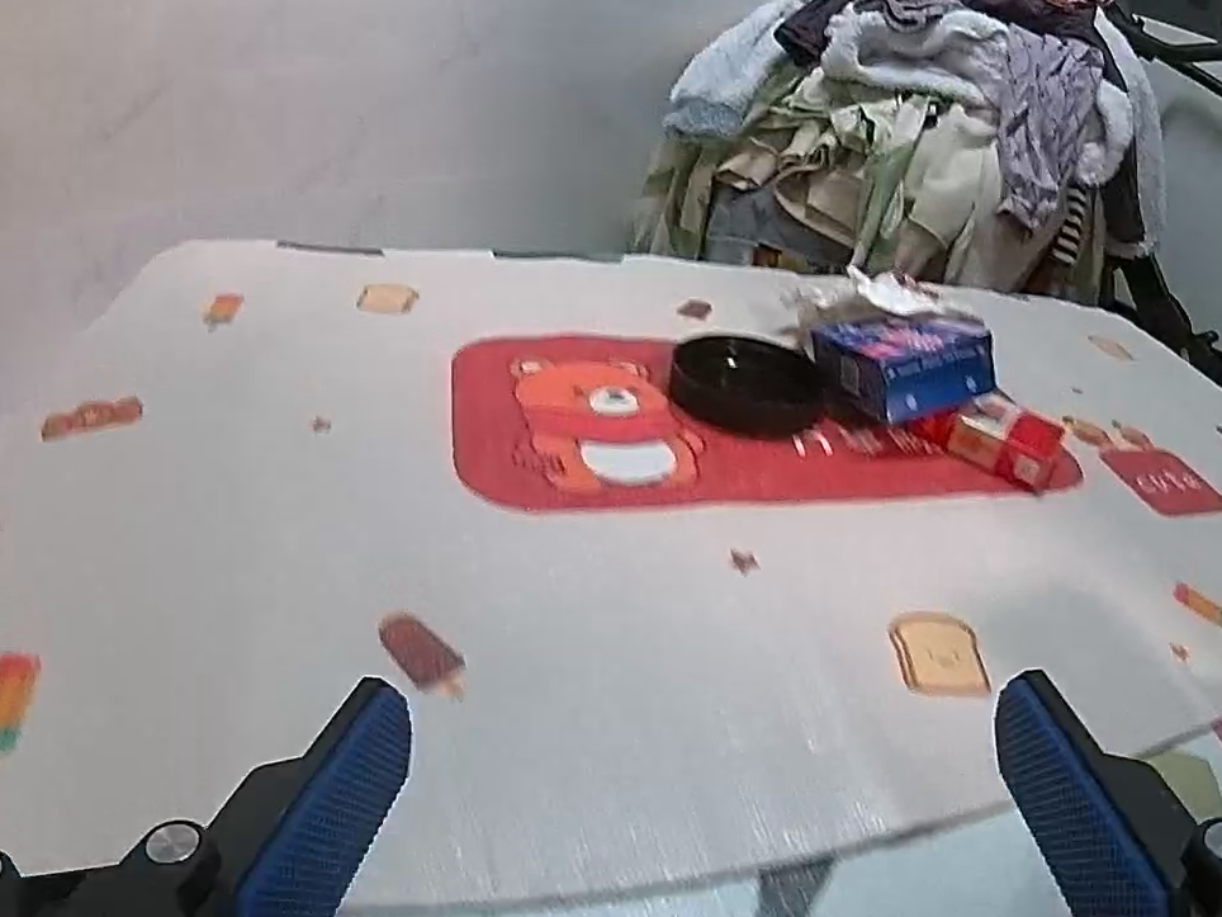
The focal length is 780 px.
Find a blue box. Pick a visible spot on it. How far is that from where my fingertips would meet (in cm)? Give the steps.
Where the fingertips would meet: pixel (694, 666), depth ≈ 13.1 cm
Blue box: pixel (895, 367), depth ≈ 41.5 cm
Forward = object depth - fingertip depth = 41.5 - 13.1 = 28.4 cm
Right of the fingertips ≈ 10.9 cm
Down from the fingertips ≈ -8.7 cm
Straight-line distance = √(forward² + right² + down²) = √(28.4² + 10.9² + (-8.7)²) = 31.6 cm
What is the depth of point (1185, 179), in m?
1.357
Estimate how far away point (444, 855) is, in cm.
19.7
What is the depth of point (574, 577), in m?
0.307
